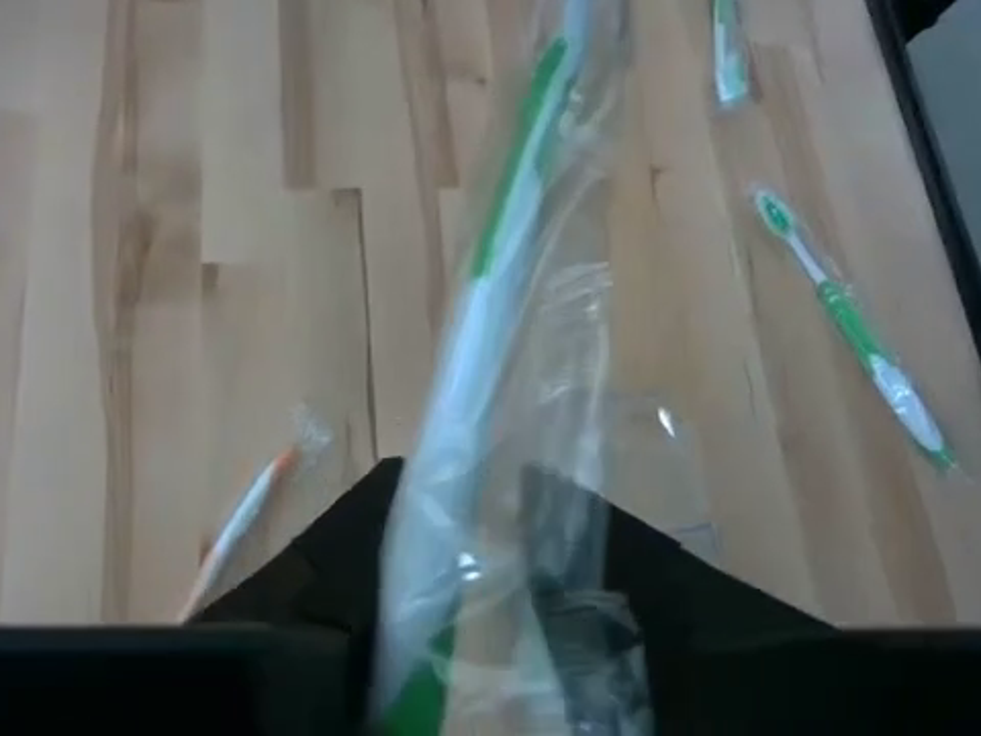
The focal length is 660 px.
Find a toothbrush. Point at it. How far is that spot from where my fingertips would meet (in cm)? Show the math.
Where the fingertips would meet: pixel (467, 491), depth: about 11.0 cm
Toothbrush: pixel (894, 385), depth: about 37.0 cm
Forward = object depth - fingertip depth = 37.0 - 11.0 = 26.0 cm
Right of the fingertips: about 26.5 cm
Down from the fingertips: about -1.3 cm
Distance = sqrt(forward^2 + right^2 + down^2) = sqrt(26.0^2 + 26.5^2 + (-1.3)^2) = 37.1 cm
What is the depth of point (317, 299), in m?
0.35
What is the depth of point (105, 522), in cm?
31.1
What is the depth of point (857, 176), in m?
0.42
